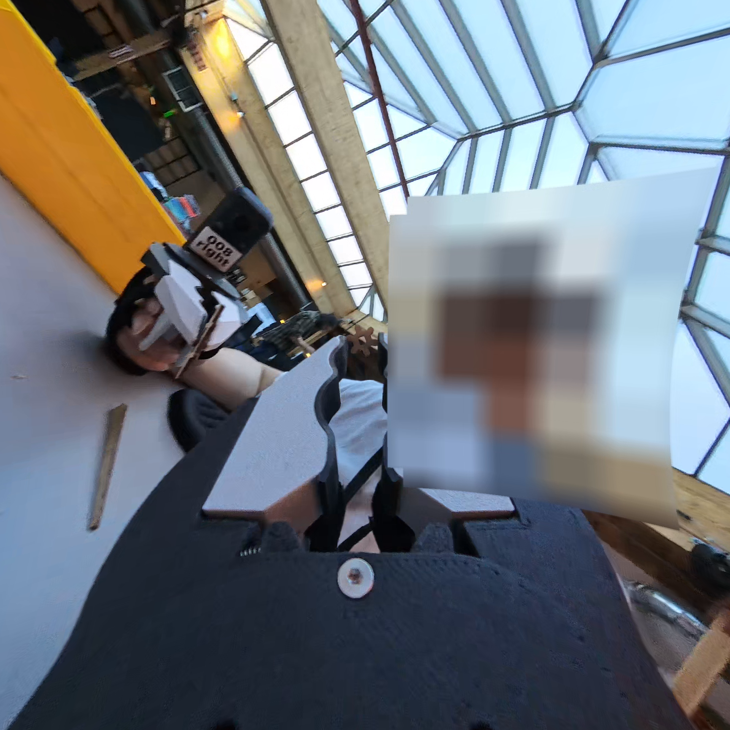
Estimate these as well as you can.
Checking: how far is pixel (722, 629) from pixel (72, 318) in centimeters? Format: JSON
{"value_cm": 460.2}
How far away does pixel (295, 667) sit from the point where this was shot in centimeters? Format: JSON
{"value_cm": 4.1}
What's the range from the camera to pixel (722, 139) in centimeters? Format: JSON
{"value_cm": 296.2}
